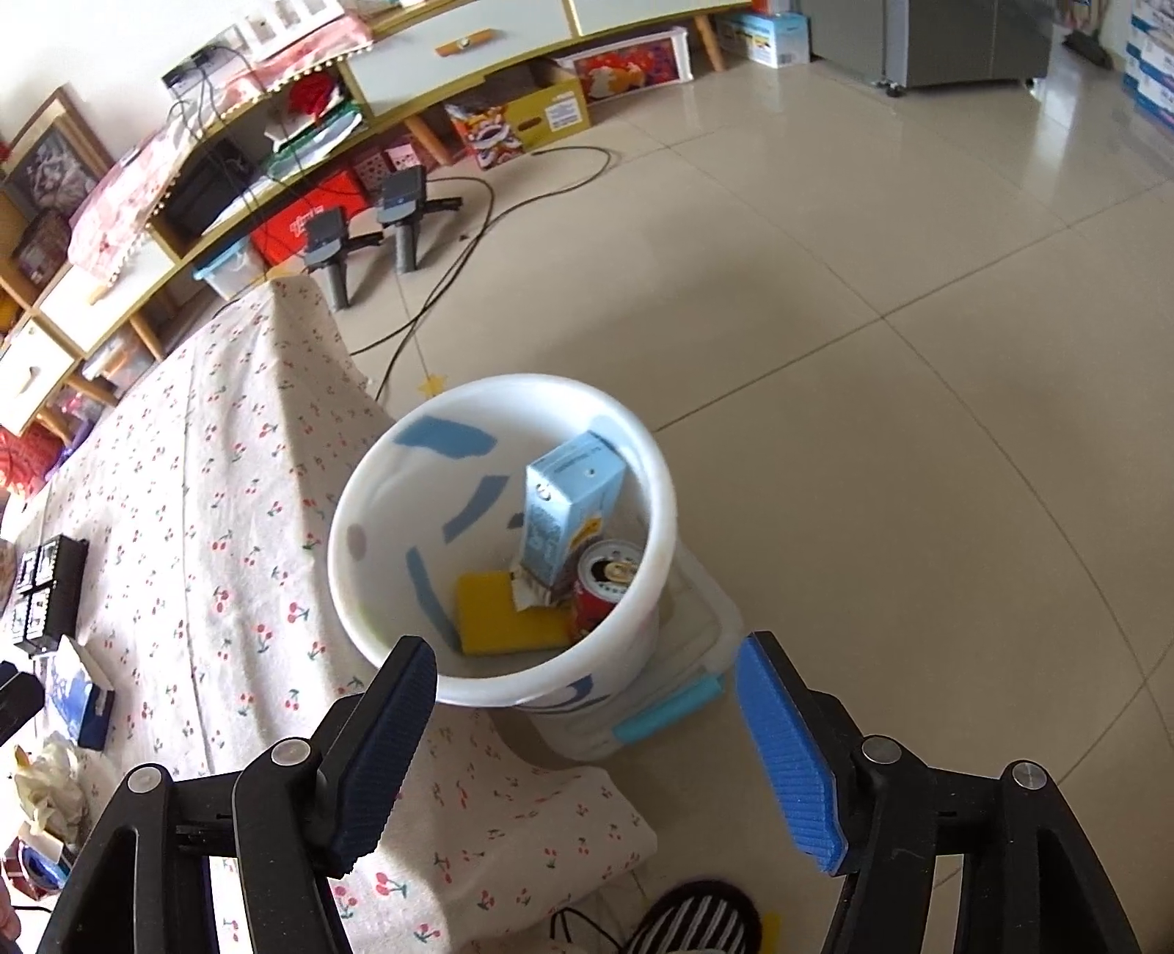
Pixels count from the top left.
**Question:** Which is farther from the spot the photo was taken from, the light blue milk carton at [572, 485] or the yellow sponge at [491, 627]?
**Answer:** The yellow sponge, I'd say.

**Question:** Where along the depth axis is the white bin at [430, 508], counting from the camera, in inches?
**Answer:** Depth: 14 inches.

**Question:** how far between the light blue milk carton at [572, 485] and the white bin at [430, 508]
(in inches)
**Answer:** Just about 5 inches.

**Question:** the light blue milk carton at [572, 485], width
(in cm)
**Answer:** I'd put it at 5 centimetres.

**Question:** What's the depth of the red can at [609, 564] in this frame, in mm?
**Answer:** About 339 millimetres from the camera.

